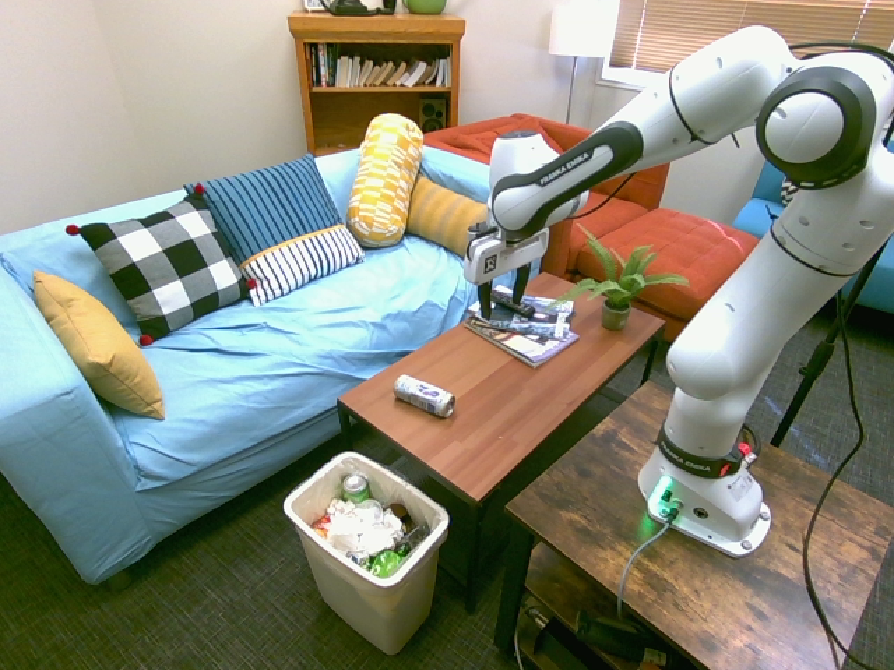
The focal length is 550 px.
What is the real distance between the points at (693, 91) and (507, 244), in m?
0.411
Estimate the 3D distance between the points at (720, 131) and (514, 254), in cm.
42.4
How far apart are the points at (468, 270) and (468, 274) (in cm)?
0.8
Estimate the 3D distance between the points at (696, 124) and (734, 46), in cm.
8.8
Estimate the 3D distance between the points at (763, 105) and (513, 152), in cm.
36.6
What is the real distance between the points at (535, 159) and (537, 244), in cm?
20.5
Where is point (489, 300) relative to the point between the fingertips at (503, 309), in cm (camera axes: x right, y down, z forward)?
-3.3, -1.3, -6.0
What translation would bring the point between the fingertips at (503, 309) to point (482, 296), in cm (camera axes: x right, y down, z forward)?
-4.6, -2.2, -5.5
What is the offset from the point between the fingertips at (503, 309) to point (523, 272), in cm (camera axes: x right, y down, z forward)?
3.6, -7.0, -2.6
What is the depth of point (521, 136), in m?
0.897
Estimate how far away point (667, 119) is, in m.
0.688
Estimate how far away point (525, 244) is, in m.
1.049
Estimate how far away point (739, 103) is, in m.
0.640
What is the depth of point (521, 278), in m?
1.103
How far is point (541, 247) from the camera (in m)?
1.081
